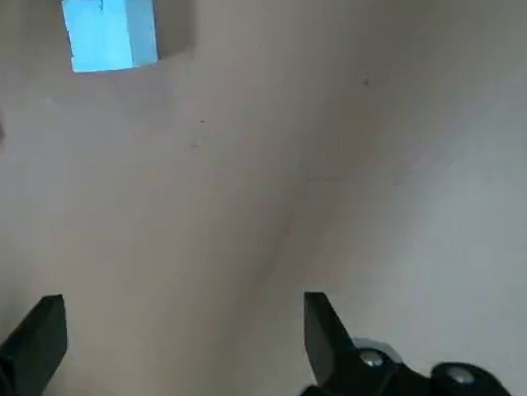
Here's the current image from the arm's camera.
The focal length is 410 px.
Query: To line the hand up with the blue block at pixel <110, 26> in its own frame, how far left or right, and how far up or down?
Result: The in-plane displacement from the gripper axis to the blue block at pixel <110, 26> amounts to 7.7 cm left and 13.9 cm up.
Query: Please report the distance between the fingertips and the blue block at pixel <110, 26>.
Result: About 25.7 cm from the blue block at pixel <110, 26>.
